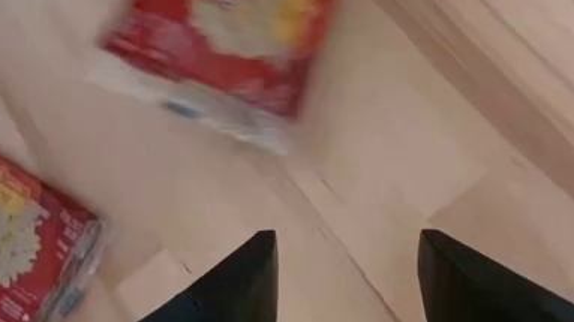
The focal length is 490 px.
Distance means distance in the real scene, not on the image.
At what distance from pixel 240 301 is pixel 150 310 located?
25.3 cm

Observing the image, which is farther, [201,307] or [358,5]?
[358,5]

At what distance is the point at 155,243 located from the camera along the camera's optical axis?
31.0 centimetres

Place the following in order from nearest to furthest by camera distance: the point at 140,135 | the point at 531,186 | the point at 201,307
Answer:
the point at 201,307 < the point at 531,186 < the point at 140,135

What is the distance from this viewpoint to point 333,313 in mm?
277

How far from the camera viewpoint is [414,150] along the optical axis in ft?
0.941

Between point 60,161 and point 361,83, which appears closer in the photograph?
point 361,83

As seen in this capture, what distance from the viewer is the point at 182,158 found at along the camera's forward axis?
31.9cm

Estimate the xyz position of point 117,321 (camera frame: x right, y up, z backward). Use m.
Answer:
(-0.105, -0.100, -0.304)

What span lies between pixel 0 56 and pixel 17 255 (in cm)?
15.7

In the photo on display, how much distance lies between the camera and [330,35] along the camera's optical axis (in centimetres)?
31.5

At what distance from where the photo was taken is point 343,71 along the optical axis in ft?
1.009

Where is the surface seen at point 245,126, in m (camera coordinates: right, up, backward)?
(-0.025, 0.021, -0.296)

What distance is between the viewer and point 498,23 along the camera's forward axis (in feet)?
0.957

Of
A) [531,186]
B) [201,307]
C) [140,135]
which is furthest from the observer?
[140,135]

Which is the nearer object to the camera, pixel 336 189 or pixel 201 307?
pixel 201 307

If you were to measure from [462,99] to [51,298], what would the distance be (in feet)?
0.910

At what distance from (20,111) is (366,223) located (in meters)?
0.260

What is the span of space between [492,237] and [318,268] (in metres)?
0.100

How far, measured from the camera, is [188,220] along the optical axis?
309 millimetres

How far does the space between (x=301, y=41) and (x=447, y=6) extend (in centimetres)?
9.8

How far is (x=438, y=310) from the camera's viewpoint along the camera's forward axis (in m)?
0.093

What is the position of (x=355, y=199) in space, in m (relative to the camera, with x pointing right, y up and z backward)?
(0.041, -0.023, -0.288)
